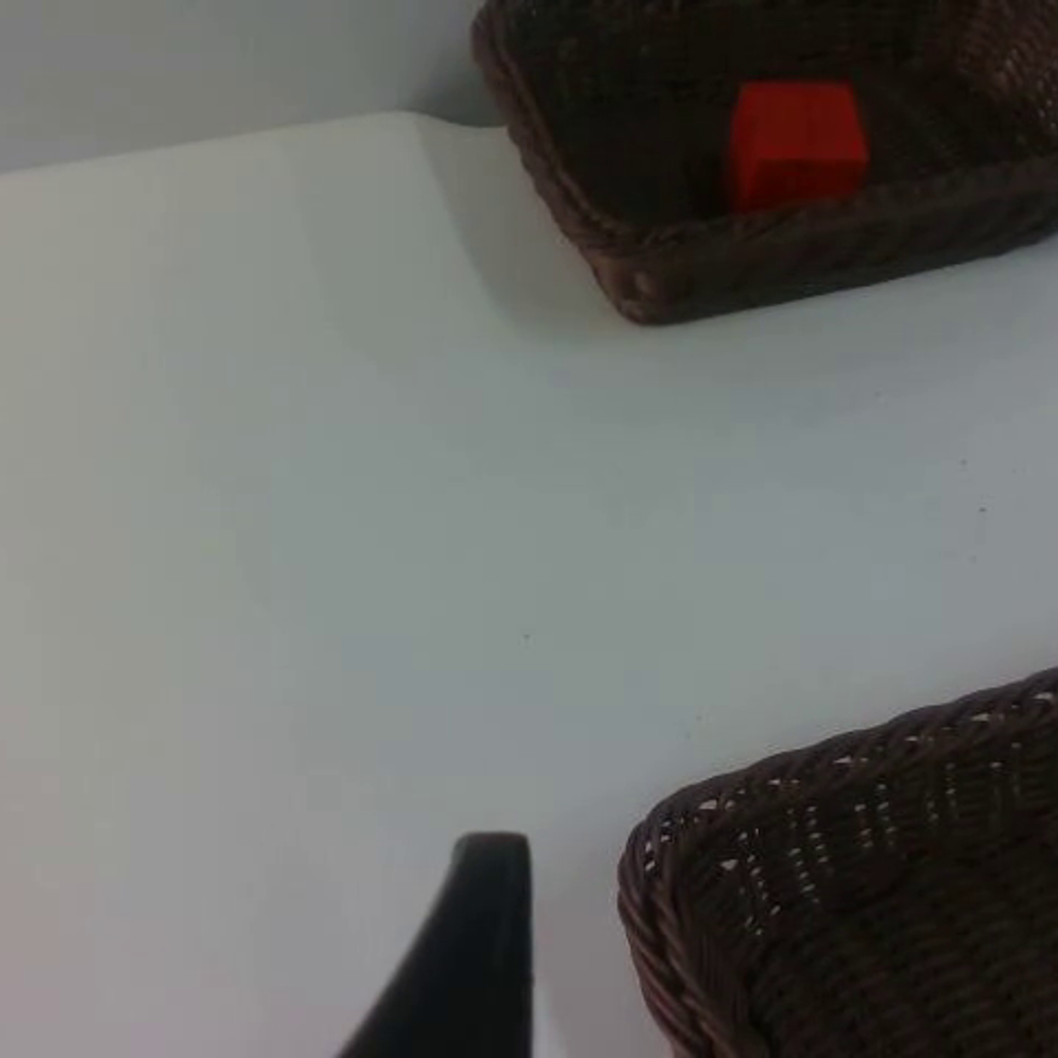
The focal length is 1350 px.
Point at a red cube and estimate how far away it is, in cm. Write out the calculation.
Position in the image: (799, 148)
Edges: (730, 146), (867, 146)
Apparent size = 867 - 730 = 137 px
True size ≈ 5.8 cm
Distance = focal length · true size / apparent size = 1350 · 5.8 / 137 = 57.2 cm
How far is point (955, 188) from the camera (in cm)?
56.4
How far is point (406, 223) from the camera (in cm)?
65.2
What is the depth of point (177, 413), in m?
0.577
